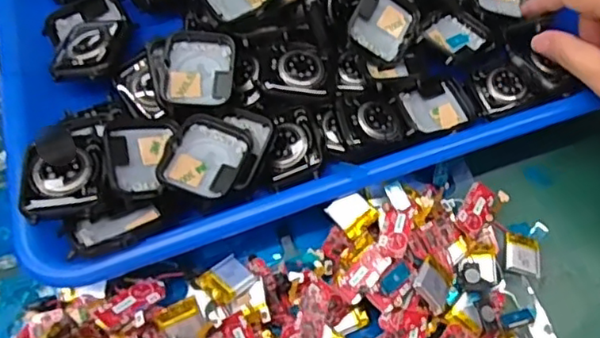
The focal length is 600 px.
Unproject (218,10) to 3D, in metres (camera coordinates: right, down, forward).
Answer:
(-0.043, -0.088, 0.334)

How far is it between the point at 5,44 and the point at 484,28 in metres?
0.27

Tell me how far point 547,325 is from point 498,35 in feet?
0.54

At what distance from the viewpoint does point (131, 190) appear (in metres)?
0.30

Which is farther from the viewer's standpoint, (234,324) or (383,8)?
(383,8)

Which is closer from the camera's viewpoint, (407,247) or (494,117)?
(407,247)

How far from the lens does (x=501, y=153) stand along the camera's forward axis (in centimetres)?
33.9

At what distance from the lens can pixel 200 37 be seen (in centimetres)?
32.8

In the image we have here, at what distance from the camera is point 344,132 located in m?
0.31

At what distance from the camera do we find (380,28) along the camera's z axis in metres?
0.34

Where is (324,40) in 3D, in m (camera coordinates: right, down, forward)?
(0.015, -0.073, 0.332)

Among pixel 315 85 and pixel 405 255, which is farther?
pixel 315 85

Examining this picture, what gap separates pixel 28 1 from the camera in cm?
36.6

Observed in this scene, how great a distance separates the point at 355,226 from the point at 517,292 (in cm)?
8.9

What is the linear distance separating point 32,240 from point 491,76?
0.24 m

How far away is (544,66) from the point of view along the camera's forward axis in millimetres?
320

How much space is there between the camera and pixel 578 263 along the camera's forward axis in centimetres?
30.6

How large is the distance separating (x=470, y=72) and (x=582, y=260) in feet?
0.40

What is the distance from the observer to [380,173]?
29.3 cm

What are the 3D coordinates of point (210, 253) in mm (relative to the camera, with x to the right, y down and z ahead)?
(-43, 42, 325)

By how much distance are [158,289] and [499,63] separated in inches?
8.60
